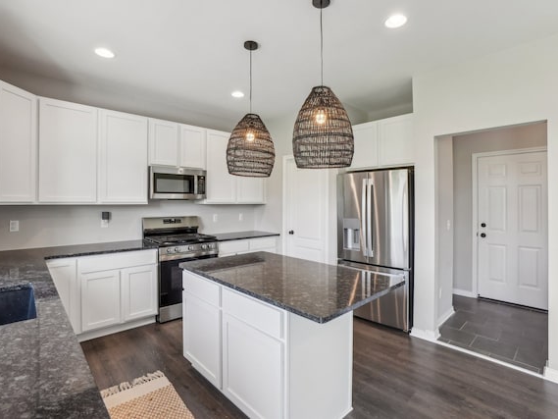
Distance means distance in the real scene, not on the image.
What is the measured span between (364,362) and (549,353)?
1428 mm

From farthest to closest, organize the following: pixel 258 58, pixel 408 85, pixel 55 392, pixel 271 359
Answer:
1. pixel 408 85
2. pixel 258 58
3. pixel 271 359
4. pixel 55 392

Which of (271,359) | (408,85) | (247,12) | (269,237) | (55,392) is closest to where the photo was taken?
(55,392)

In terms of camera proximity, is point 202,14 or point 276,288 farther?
point 202,14

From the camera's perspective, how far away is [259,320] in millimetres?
1775

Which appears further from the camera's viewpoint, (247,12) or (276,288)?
(247,12)

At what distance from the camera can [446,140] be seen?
346 centimetres

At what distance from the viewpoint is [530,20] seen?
2.19 m

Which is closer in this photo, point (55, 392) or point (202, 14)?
point (55, 392)

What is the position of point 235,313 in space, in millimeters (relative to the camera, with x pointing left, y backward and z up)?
(278, -1951, -670)

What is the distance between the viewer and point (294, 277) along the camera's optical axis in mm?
2067

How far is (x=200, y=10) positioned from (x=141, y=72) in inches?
49.8

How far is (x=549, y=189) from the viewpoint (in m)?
2.40

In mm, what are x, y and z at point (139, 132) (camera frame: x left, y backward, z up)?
(1619, -3513, 889)

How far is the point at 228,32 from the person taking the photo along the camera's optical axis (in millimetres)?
2356

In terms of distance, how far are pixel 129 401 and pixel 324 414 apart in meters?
1.33

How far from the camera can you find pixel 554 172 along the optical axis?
2.38 m

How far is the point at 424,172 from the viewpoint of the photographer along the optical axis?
310 cm

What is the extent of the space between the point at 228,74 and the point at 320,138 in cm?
177

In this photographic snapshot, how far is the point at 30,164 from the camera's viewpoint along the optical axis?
2772 millimetres

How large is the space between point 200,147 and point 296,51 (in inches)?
76.8

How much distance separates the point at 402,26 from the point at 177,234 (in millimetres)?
3388

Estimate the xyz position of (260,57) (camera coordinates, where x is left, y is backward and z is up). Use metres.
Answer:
(0.17, -2.75, 1.38)
